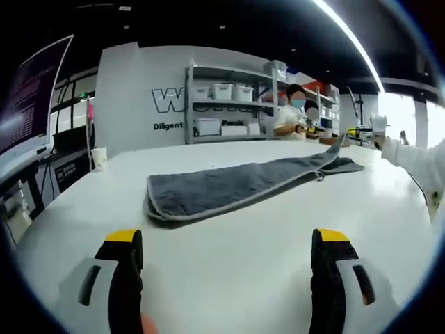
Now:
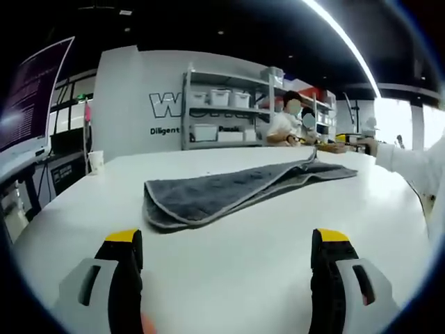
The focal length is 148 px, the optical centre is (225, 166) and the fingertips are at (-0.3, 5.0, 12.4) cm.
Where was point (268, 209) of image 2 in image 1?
[272, 204]
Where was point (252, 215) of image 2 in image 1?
[256, 210]
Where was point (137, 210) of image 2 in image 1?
[139, 204]
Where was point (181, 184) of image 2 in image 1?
[184, 178]
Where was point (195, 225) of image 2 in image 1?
[196, 220]
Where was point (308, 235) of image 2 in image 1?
[309, 234]
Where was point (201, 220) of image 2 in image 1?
[204, 215]
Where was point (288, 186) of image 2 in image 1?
[293, 180]
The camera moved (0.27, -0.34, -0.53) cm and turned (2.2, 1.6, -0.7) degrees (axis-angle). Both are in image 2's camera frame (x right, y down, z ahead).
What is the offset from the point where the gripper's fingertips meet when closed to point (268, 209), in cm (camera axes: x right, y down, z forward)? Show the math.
Same point in image 1: (272, 204)
Lens distortion: small
With the camera's turn undone = (272, 204) rotated by (-2.2, -1.6, 0.7) degrees = (267, 210)
Disparity in x = 267 − 268 = -1 px, too small to triangulate
Depth ≈ 24.1 cm
Right of the camera ≈ 7.4 cm
Down from the camera ≈ 7.5 cm
From the fingertips = (right, down, depth) − fingertips = (7.4, 7.5, 24.1) − (-0.3, 5.0, 12.4) = (7.7, 2.5, 11.7) cm
Between the fingers? no
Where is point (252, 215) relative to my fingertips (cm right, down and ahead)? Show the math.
Same point in image 1: (256, 210)
Lens distortion: small
With the camera's turn undone = (256, 210) rotated by (-2.2, -1.6, 0.7) degrees = (251, 216)
Disparity in x = 251 − 252 = -1 px, too small to triangulate
Depth ≈ 22.5 cm
Right of the camera ≈ 4.4 cm
Down from the camera ≈ 7.8 cm
From the fingertips = (right, down, depth) − fingertips = (4.4, 7.8, 22.5) − (-0.3, 5.0, 12.4) = (4.7, 2.8, 10.1) cm
Between the fingers? no
